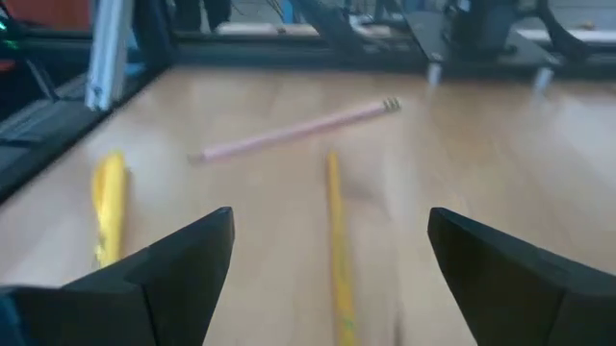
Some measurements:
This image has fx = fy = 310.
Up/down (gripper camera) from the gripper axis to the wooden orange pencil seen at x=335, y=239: down
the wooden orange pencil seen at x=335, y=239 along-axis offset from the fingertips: 0.05 m
